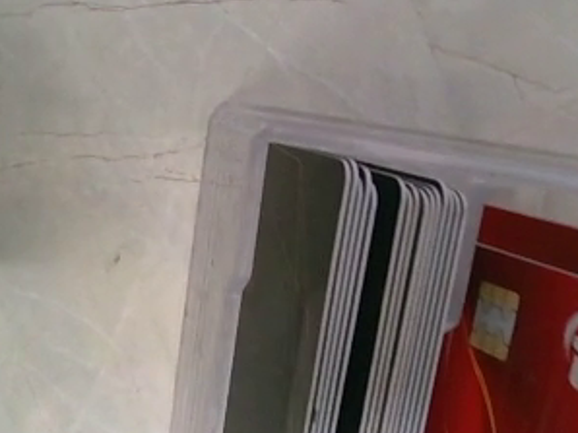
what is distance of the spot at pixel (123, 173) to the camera 6.6 inches
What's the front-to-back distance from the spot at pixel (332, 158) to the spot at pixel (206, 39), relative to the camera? 2.1 inches
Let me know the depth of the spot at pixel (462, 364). 4.7 inches
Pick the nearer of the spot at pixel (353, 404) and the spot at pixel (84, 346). the spot at pixel (353, 404)
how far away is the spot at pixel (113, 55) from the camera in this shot 6.5 inches
